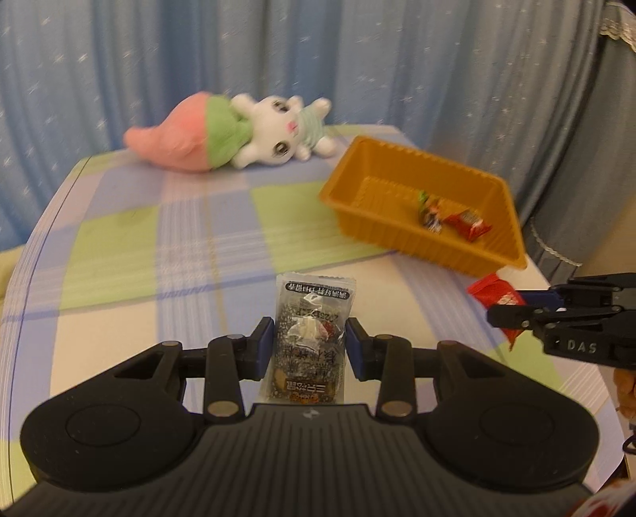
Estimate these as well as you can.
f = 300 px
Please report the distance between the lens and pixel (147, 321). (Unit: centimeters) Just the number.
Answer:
29.0
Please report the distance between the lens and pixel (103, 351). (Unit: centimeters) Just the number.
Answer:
25.6
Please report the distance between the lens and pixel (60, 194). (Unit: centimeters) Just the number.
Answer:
43.8
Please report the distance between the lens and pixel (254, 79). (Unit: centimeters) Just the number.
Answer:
56.9
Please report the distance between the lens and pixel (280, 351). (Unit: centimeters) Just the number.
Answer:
14.2
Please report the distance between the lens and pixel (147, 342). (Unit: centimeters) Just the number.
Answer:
27.3
